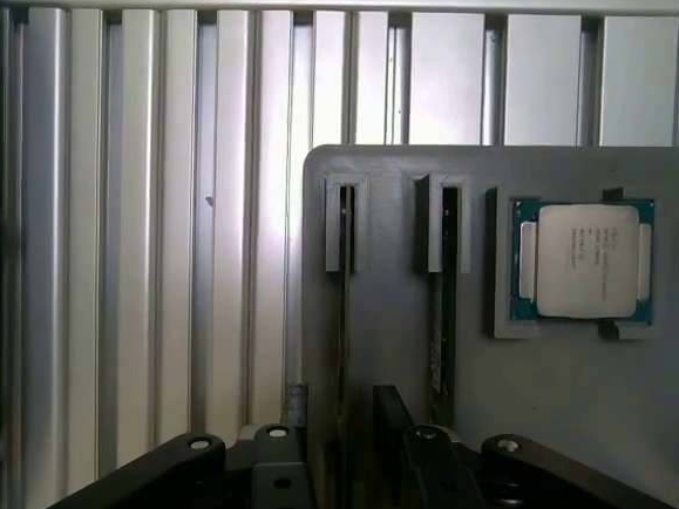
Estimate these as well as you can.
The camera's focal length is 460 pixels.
Moving the grey holder at (x=564, y=418) over to the ram requires a horizontal shift in the frame to the left.
The way the grey holder at (x=564, y=418) must go, vertically in the frame, to land at the ram is up.
In this photo, the way the square chip must go, left or right, to reach the ram is left.
